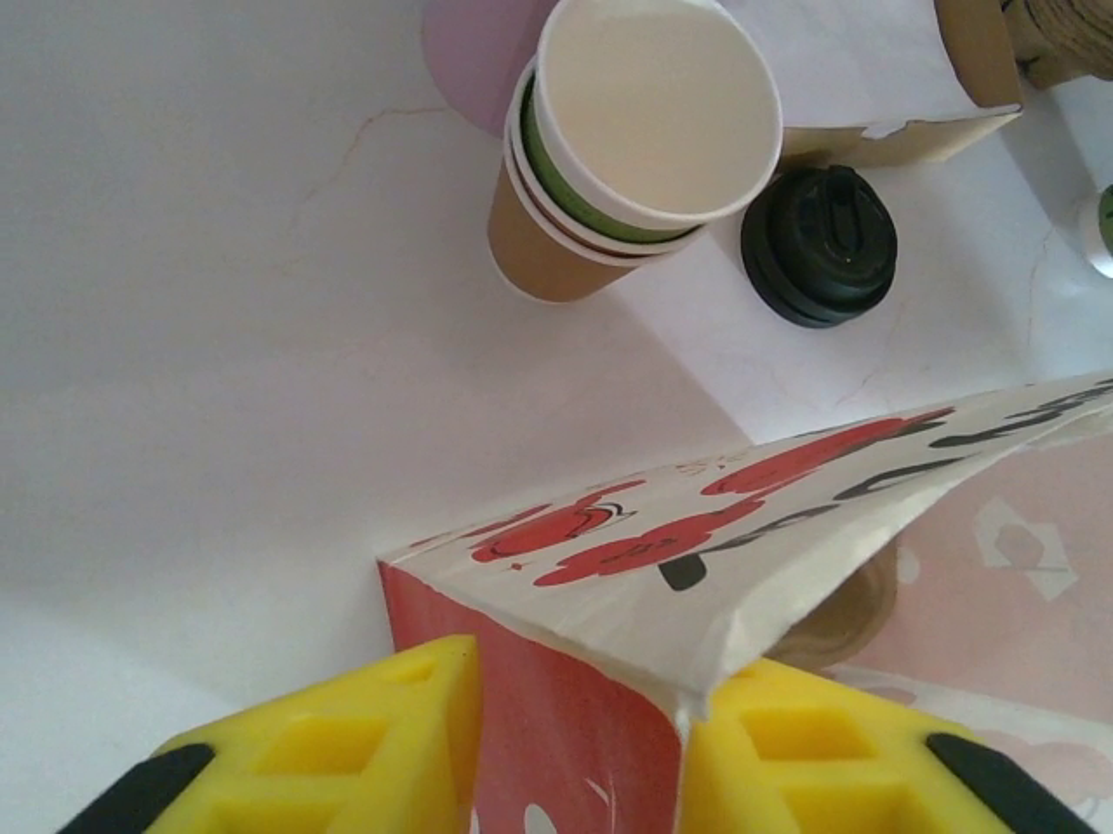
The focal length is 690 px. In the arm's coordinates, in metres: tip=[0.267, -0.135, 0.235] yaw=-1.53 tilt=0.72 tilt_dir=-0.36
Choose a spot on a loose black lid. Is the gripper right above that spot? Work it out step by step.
Loose black lid: pixel (819, 242)
Going straight down, the gripper lands at: (404, 594)
Error right in the picture ~ 0.204 m
Error up in the picture ~ 0.177 m
Picture right, in the arm's axes = (cos(yaw), sin(yaw)) = (cos(-1.53), sin(-1.53)) = (0.041, -0.999)
Picture up, in the arm's axes = (-sin(yaw), cos(yaw)) = (0.999, 0.041)
Move = error right * picture right + error up * picture up = 0.204 * (0.041, -0.999) + 0.177 * (0.999, 0.041) = (0.185, -0.197) m
Target = tip + move = (0.267, -0.135) + (0.185, -0.197) = (0.452, -0.332) m
Length of the move = sqrt(0.185**2 + (-0.197)**2) = 0.270 m
Lined up (within 0.02 m)? 0.270 >= 0.02, so no
